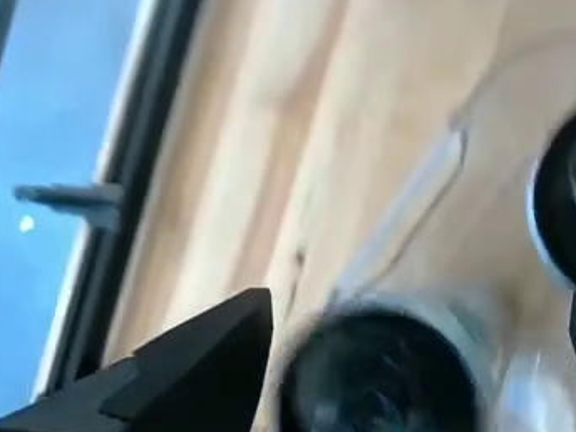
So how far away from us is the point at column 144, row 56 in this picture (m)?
Roughly 0.350 metres from the viewpoint.
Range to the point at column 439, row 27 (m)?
The depth is 0.286 metres.
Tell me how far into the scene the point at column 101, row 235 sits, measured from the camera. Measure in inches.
Its depth is about 14.0 inches.
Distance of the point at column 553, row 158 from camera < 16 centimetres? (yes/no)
Yes.
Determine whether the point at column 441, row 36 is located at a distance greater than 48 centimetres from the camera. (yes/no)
No.
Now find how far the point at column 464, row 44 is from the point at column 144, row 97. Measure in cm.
Best guess: 19.5 centimetres.
